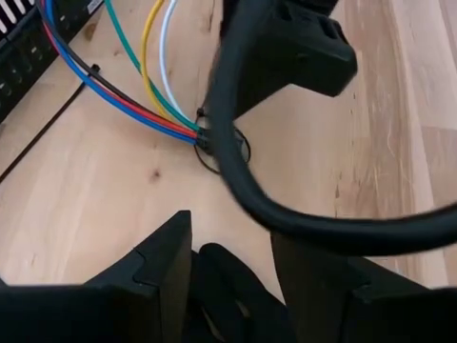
Q1. does the black work glove fall within 4cm of gripper tips
Yes or no?
A1. no

